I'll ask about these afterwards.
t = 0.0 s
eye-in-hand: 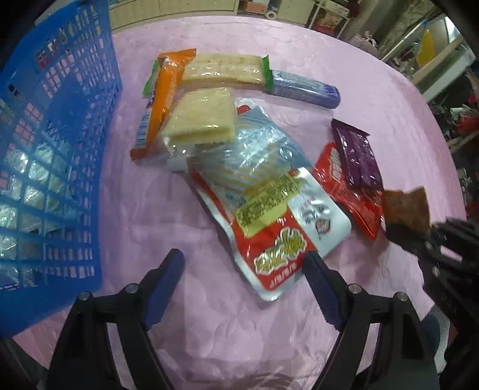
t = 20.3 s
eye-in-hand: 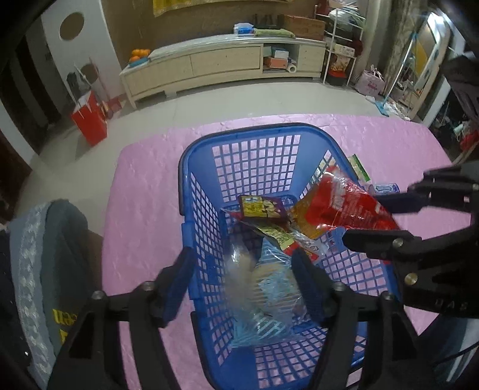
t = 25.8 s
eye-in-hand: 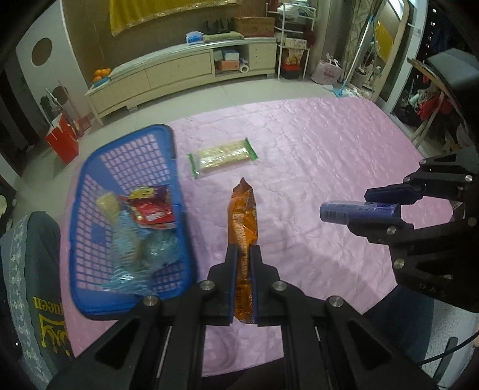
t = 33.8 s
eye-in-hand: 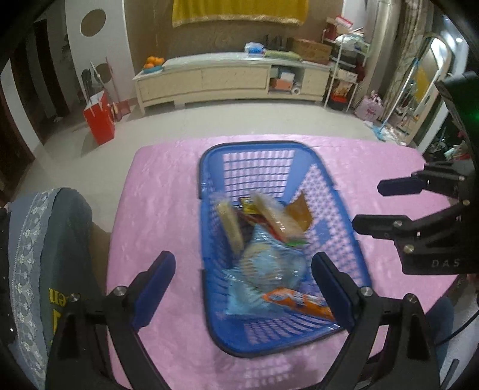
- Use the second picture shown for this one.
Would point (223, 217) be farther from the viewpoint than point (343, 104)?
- No
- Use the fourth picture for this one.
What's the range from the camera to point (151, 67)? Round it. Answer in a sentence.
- I'd say 1.06 metres.
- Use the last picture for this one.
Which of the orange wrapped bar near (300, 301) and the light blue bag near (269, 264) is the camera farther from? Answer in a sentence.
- It's the light blue bag.
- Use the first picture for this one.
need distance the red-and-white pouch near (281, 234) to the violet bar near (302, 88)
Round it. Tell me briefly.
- 0.13 metres or so.
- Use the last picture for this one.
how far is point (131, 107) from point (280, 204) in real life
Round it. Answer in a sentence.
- I get 1.95 metres.
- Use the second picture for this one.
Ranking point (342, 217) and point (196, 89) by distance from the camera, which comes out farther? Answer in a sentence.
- That would be point (196, 89).
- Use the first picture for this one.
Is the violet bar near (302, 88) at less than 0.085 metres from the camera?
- No
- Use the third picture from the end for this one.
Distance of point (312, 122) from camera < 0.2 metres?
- No
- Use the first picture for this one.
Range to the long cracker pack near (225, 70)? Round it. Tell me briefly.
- 0.13 metres, roughly.
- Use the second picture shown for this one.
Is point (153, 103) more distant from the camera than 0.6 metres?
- Yes
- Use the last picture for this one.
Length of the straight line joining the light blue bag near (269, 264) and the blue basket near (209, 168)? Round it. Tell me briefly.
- Around 0.15 metres.
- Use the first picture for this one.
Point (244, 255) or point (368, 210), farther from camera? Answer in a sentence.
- Point (368, 210) sits farther back.
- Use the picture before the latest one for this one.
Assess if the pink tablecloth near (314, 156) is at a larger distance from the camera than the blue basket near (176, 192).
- Yes
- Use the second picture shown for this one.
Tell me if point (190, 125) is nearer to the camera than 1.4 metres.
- Yes
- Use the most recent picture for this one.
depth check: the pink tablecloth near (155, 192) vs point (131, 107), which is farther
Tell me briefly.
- Point (131, 107), by depth.
